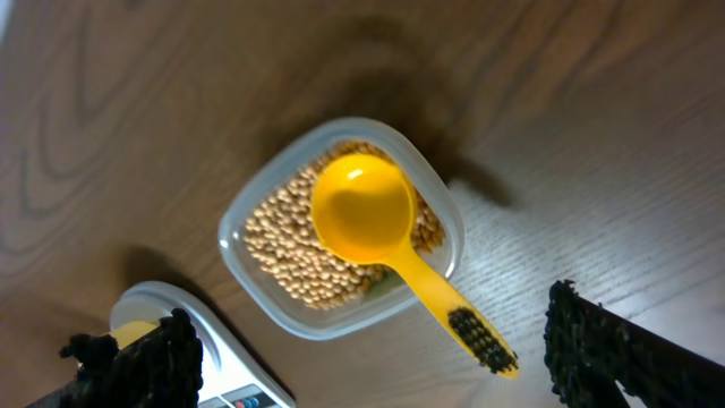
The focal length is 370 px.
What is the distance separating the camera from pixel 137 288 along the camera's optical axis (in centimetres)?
40.3

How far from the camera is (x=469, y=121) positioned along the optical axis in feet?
0.801

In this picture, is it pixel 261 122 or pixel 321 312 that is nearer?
pixel 321 312

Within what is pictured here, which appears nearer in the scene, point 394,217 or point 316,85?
point 394,217

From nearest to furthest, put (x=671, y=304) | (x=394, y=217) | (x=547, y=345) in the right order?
(x=547, y=345) → (x=394, y=217) → (x=671, y=304)

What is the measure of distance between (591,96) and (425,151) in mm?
105

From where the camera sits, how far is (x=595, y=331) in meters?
0.072

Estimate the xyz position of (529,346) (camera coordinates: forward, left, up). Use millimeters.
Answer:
(295, -138, -117)

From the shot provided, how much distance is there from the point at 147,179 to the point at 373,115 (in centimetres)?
24.4

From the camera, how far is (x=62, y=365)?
0.593 meters

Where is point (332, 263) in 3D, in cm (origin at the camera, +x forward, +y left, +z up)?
(26.1, 1.9, -4.4)

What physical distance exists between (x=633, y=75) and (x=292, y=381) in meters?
0.412

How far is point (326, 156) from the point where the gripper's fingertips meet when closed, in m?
0.158

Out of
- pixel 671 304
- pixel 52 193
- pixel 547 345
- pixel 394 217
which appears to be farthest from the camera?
pixel 52 193

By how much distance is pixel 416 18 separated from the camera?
23.1 cm

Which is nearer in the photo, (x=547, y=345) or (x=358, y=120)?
(x=547, y=345)

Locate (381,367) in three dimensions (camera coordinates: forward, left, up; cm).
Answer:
(36.0, -2.2, -16.3)

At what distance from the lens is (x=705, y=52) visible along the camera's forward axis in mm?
192

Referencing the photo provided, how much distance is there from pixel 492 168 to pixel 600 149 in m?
0.064

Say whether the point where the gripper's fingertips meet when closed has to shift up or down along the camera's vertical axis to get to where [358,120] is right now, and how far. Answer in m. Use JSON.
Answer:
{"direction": "up", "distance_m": 0.079}

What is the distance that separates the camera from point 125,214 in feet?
1.295

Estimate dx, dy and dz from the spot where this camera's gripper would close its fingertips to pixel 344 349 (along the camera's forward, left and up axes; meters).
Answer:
(0.271, 0.014, -0.112)

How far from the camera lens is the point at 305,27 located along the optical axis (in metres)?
0.256

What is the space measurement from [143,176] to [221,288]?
0.454 ft

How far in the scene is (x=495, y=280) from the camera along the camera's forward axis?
283mm

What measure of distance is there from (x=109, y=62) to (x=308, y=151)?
9.44 inches

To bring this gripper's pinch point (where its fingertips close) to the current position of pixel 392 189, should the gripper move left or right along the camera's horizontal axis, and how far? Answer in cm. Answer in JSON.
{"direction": "right", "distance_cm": 2.0}
